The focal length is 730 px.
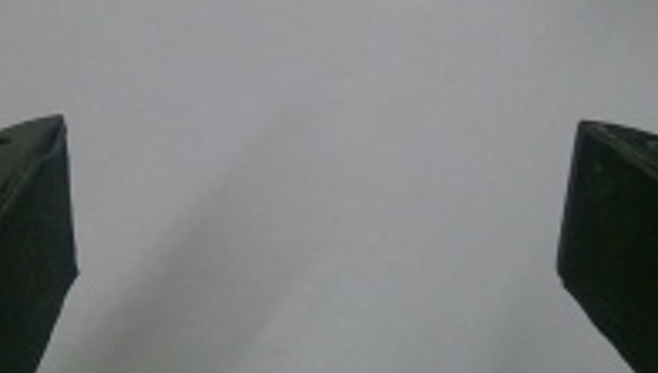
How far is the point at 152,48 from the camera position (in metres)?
0.173

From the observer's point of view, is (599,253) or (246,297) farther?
(246,297)

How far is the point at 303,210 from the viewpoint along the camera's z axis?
16.7cm

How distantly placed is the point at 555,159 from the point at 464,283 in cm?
4.7

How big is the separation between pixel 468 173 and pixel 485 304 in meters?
0.033

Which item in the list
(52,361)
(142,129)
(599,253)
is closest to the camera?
(599,253)

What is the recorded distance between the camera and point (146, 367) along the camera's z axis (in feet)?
0.462

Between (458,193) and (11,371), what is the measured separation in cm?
12.4

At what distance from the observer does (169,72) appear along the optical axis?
0.171 metres

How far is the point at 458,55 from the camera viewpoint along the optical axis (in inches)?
7.96

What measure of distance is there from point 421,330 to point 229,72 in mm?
75

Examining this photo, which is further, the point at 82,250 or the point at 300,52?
the point at 300,52

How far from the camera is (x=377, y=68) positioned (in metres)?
0.192

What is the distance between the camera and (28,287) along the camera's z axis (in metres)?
0.084

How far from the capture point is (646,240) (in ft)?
0.299

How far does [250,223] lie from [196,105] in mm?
32

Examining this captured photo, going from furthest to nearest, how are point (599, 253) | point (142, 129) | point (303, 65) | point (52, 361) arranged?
point (303, 65) → point (142, 129) → point (52, 361) → point (599, 253)

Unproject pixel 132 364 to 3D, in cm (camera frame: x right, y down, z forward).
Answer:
(-3.9, 3.5, 14.0)

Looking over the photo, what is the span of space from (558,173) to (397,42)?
5.4 cm

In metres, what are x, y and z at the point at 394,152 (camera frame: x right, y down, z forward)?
(0.015, -0.008, 0.182)

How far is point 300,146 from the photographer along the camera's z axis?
174 millimetres

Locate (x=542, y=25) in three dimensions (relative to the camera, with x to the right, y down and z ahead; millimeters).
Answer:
(61, -47, 217)

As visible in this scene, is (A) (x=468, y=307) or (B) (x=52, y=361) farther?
(A) (x=468, y=307)
